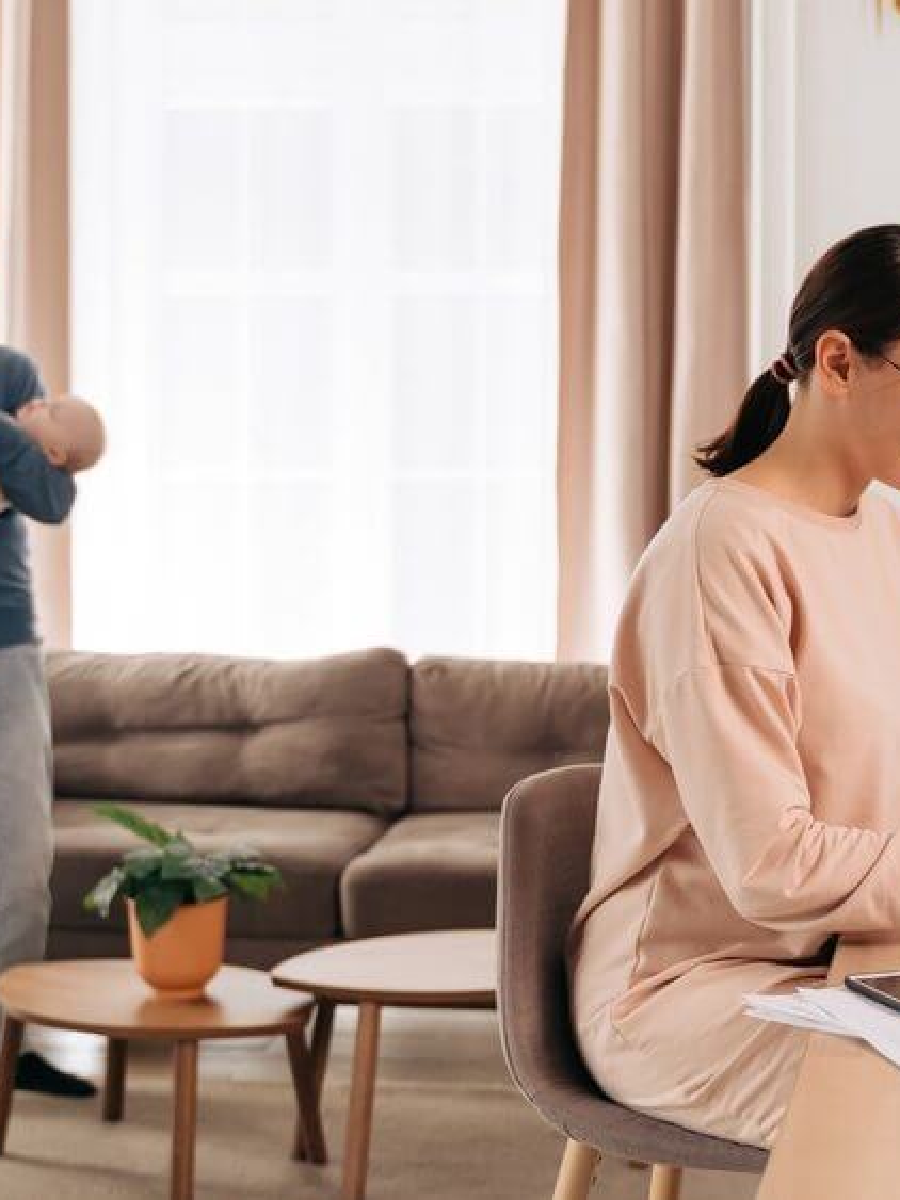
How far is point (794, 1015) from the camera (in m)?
1.398
